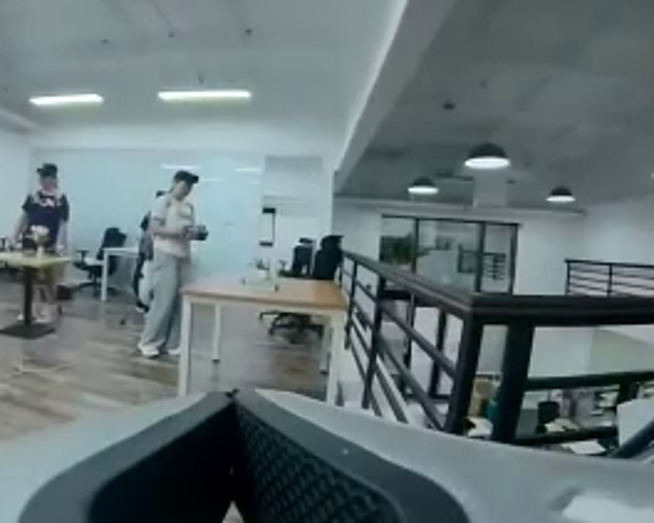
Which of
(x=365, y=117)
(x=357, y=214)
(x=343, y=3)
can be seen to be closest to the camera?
(x=365, y=117)

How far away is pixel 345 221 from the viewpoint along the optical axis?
7419 millimetres

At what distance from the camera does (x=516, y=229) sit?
7.80 m

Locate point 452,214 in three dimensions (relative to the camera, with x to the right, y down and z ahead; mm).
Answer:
(2469, -876, 7441)

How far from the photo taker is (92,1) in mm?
3063

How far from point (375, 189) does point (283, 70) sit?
303.2 cm

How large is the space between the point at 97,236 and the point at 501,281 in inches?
305.91

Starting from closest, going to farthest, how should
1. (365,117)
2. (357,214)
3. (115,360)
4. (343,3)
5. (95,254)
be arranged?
(115,360), (365,117), (343,3), (95,254), (357,214)

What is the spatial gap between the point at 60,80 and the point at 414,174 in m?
6.75

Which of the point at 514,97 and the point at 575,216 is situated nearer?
the point at 514,97

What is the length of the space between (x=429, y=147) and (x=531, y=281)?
3.62 m

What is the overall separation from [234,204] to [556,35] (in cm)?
469.2

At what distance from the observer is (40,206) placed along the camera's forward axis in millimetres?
3085

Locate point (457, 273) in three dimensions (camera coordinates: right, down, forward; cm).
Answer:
(260.4, 27.7, 768.4)

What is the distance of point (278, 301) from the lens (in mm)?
2163

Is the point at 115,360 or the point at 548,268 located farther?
the point at 548,268

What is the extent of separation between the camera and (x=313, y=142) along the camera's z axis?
213.14 inches

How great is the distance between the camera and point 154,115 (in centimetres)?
517.4

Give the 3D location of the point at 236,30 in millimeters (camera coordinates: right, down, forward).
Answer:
(-1033, -2894, 4059)

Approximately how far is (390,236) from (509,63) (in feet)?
12.51

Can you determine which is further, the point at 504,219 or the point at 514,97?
the point at 504,219

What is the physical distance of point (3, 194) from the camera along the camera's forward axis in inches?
186.44

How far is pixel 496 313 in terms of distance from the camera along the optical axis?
1.02m
